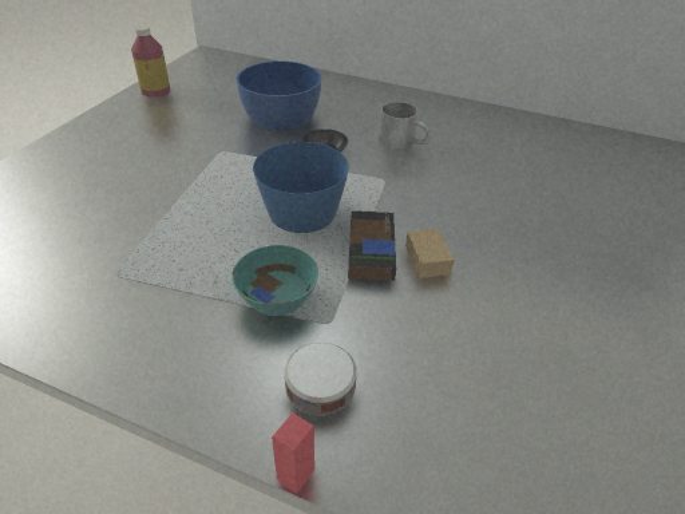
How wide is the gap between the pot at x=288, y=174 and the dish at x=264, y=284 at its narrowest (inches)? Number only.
2.8
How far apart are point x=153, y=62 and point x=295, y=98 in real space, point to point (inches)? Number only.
14.0
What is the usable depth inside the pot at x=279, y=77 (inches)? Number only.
3.2
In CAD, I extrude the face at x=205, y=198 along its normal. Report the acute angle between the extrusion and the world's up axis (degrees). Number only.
0
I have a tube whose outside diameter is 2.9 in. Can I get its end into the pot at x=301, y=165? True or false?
True.
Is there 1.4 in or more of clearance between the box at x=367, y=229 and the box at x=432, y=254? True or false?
False.
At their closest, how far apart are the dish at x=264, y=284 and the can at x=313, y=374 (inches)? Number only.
2.5
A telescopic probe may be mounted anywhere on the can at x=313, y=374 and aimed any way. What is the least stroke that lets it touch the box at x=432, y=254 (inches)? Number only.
7.6
